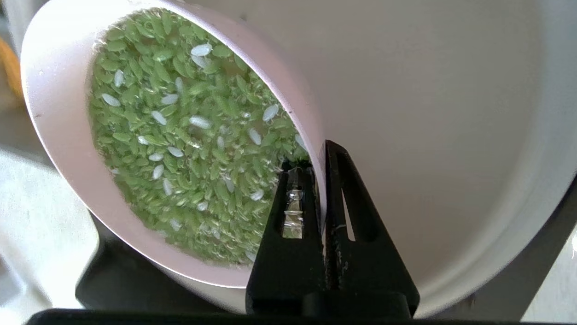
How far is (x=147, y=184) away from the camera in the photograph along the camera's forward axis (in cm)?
16.7

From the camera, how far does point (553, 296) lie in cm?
29.4

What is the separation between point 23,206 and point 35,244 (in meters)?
0.12

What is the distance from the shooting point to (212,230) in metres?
0.16

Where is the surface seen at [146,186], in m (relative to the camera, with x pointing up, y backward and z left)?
(-0.013, -0.167, 0.079)

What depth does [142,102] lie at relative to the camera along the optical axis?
14.5 centimetres

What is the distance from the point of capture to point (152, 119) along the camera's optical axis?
5.76 inches

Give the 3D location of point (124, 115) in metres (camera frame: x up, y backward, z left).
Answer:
(0.024, -0.151, 0.083)

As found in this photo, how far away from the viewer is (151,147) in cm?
15.6

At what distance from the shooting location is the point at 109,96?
144 millimetres

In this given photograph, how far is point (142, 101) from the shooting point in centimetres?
14.5

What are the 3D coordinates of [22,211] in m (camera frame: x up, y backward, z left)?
(-0.104, -0.633, 0.568)

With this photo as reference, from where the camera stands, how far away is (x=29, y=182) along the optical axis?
554 mm
